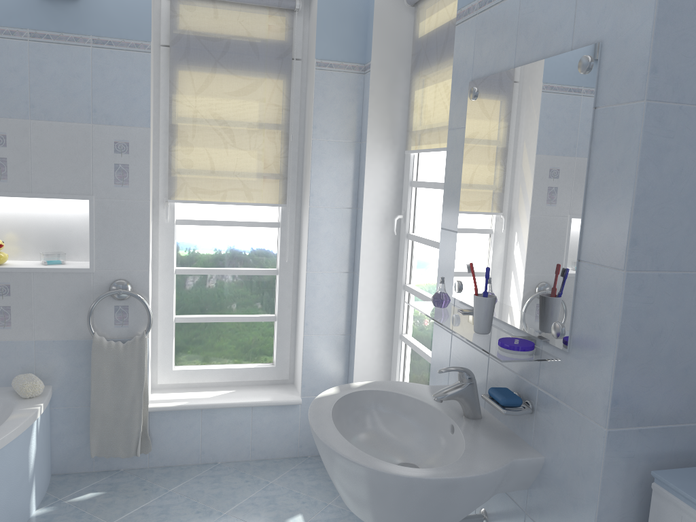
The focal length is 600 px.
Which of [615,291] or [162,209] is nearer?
[615,291]

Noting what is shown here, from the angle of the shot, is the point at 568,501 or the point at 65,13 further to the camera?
the point at 65,13

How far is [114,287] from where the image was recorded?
283 cm

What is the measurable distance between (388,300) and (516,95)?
1652mm

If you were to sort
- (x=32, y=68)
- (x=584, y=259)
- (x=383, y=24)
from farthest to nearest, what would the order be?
1. (x=383, y=24)
2. (x=32, y=68)
3. (x=584, y=259)

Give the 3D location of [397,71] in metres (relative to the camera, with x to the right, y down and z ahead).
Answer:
(0.24, -0.93, 2.94)

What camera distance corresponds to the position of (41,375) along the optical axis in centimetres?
282

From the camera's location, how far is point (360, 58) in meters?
2.98

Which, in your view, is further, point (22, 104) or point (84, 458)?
point (84, 458)

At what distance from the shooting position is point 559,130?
141 centimetres

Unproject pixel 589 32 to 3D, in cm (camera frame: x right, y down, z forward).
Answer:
(53, -50, 132)

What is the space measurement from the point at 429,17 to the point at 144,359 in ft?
6.70

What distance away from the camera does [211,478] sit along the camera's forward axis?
294 centimetres

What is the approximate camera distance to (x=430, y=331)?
268cm

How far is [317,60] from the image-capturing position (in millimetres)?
2931

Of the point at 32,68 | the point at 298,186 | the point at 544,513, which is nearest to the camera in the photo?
the point at 544,513

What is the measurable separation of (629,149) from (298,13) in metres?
2.28

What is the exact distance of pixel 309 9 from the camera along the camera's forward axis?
308cm

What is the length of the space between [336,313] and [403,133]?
98 cm

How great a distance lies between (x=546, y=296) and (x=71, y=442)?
2.45m

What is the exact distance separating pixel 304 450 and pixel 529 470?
1.94 meters

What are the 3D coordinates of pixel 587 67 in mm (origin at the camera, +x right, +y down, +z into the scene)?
(520, -420, 1309)

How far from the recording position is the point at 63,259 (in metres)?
2.86
